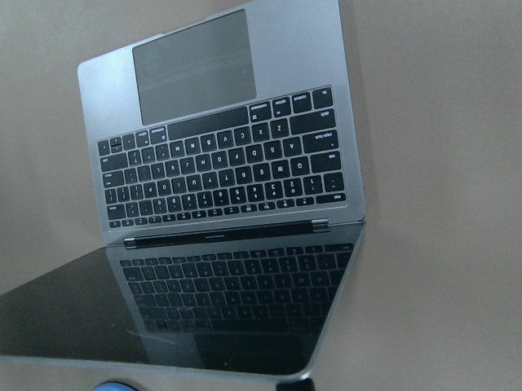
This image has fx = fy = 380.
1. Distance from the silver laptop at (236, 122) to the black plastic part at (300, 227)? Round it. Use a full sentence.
A straight line from the black plastic part at (300, 227) to the silver laptop at (236, 122) would be 12 centimetres long.
